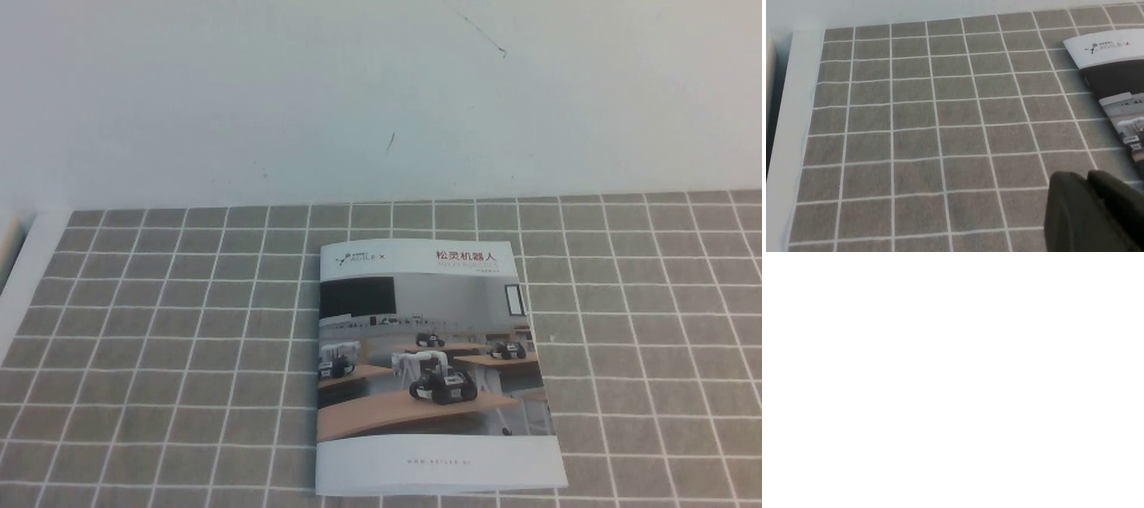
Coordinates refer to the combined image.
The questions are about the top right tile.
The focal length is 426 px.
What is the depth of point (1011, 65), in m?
0.573
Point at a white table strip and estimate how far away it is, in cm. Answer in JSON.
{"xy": [790, 154], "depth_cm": 47.4}
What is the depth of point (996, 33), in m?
0.624
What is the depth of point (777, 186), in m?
0.444
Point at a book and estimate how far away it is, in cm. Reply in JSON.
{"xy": [1112, 79], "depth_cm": 52.0}
